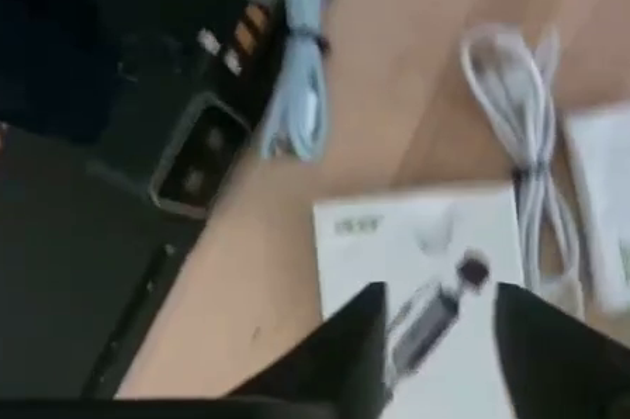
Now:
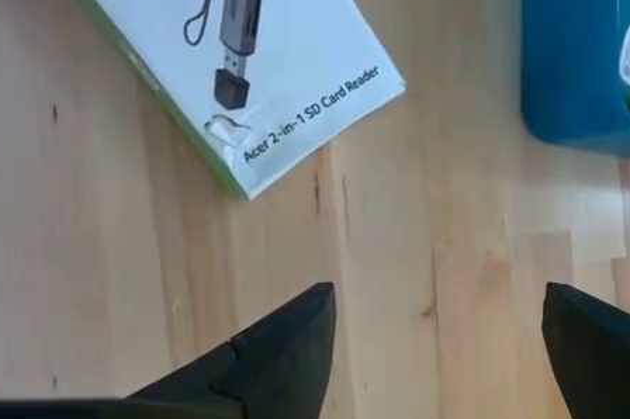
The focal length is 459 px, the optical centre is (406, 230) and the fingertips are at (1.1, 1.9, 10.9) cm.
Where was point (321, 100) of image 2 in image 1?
out of view
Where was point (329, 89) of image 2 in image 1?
out of view
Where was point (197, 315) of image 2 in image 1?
out of view
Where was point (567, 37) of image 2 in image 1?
out of view
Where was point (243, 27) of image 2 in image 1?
[412, 353]
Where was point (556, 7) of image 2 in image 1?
out of view
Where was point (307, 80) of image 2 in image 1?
[445, 417]
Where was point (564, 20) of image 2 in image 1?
out of view
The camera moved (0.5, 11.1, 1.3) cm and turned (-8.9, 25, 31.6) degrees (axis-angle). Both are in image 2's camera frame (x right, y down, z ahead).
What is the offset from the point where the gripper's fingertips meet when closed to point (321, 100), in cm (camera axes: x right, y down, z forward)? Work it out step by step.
In image 1: out of view, so can't triangulate
Depth ~ 18.4 cm
Right of the camera = (x - centre x) * depth / focal length = (321 - 406) * 18.4 / 459 = -3.4 cm
Down from the camera = (y - centre y) * depth / focal length = (100 - 230) * 18.4 / 459 = -5.2 cm
Offset = (right, down, depth) - fingertips = (-3.4, -5.2, 18.4) - (1.1, 1.9, 10.9) = (-4.5, -7.1, 7.5) cm
Is that point where the fingertips would close? no
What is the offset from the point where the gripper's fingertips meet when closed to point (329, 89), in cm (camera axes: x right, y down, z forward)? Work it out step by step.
In image 1: out of view, so can't triangulate
Depth ~ 18.5 cm
Right of the camera = (x - centre x) * depth / focal length = (329 - 406) * 18.5 / 459 = -3.1 cm
Down from the camera = (y - centre y) * depth / focal length = (89 - 230) * 18.5 / 459 = -5.7 cm
Offset = (right, down, depth) - fingertips = (-3.1, -5.7, 18.5) - (1.1, 1.9, 10.9) = (-4.2, -7.6, 7.6) cm
Is that point where the fingertips would close? no
